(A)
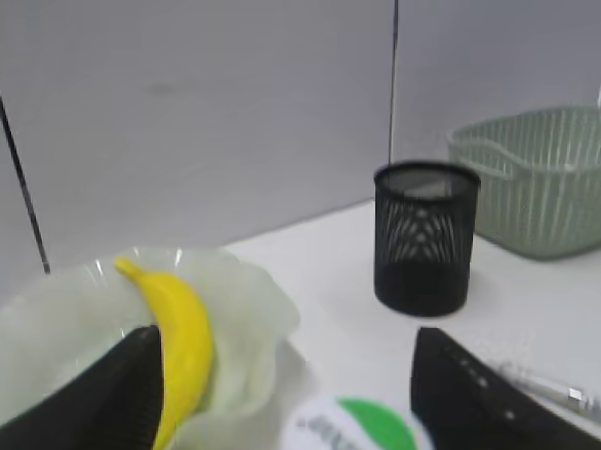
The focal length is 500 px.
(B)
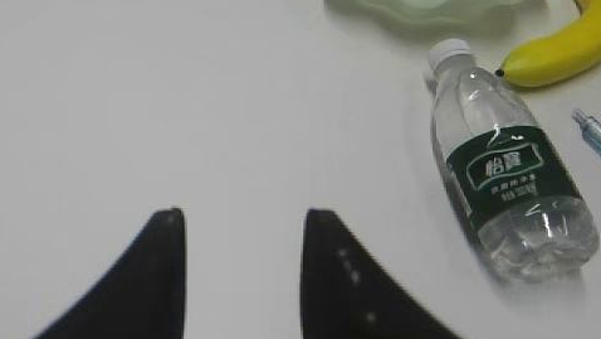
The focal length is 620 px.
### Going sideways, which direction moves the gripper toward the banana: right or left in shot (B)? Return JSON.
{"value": "right"}

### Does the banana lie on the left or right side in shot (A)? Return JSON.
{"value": "left"}

